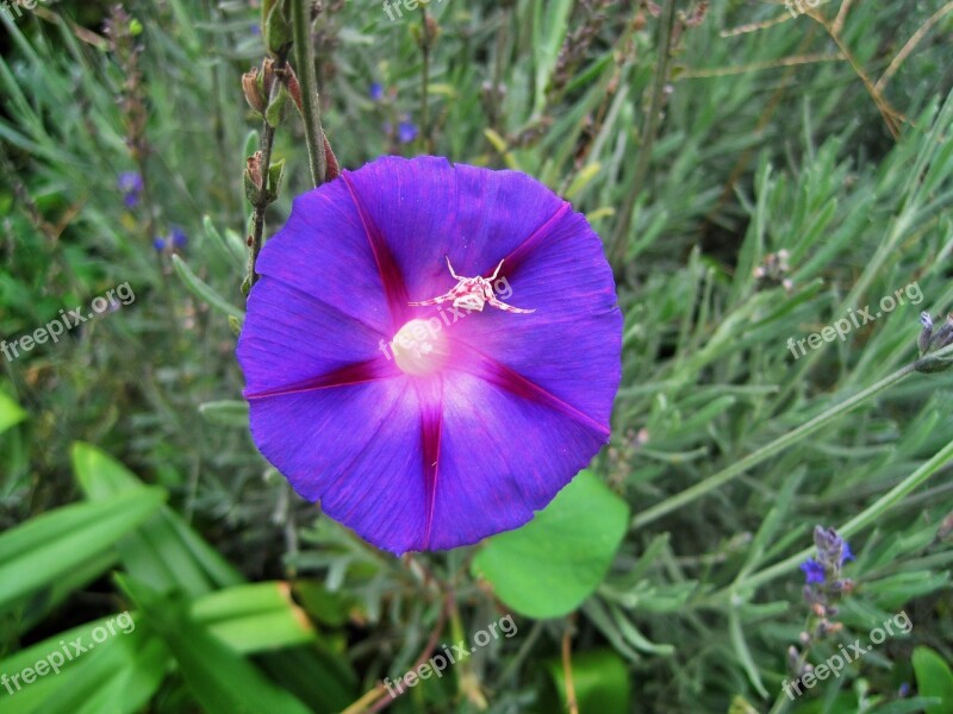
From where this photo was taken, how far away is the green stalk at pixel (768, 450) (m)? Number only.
0.251
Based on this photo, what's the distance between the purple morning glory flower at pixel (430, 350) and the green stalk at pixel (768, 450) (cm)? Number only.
7.5
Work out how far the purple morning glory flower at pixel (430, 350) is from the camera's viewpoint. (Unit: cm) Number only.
23.3
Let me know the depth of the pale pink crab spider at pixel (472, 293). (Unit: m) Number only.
0.217
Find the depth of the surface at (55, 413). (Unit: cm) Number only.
37.1
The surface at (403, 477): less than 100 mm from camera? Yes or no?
No
